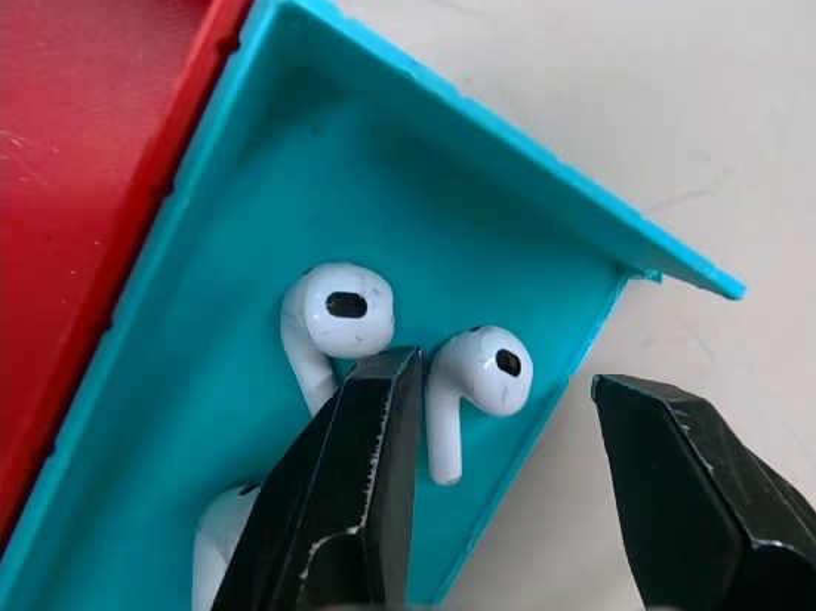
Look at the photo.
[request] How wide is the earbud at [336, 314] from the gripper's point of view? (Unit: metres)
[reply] I'd say 0.02 metres.
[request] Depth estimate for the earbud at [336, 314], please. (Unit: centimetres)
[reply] It's roughly 9 centimetres from the lens.
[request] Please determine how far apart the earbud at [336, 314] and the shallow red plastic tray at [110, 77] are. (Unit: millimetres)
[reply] I'd say 47 millimetres.
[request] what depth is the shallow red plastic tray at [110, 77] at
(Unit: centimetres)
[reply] Close to 8 centimetres.
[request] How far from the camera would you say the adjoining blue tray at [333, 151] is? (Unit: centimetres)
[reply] The camera is 9 centimetres from the adjoining blue tray at [333, 151].
